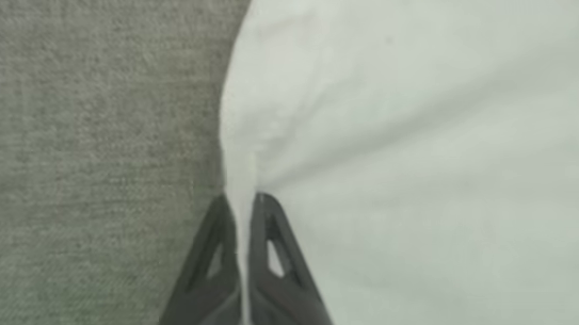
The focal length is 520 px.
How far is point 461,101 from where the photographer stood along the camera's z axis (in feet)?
0.400

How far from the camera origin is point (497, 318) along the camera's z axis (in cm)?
12.1

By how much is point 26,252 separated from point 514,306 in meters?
0.108

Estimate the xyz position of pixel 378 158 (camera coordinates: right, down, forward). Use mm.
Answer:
(19, -1, 117)

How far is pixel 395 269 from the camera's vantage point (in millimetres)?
117

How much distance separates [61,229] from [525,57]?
110mm

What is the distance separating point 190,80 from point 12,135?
0.039m

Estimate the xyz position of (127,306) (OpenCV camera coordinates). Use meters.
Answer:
(-0.034, 0.030, 0.105)

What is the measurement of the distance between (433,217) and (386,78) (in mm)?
33

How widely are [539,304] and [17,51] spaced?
0.419 ft

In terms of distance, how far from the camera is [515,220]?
12.3 centimetres

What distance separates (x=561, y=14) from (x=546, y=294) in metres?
0.065

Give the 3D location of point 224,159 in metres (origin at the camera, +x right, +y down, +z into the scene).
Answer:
(-0.014, -0.001, 0.108)

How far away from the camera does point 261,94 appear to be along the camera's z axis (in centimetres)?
11.1

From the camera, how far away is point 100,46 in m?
0.108

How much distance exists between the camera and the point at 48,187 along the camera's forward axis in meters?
0.103

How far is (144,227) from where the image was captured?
10.6 centimetres

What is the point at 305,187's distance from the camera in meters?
0.113
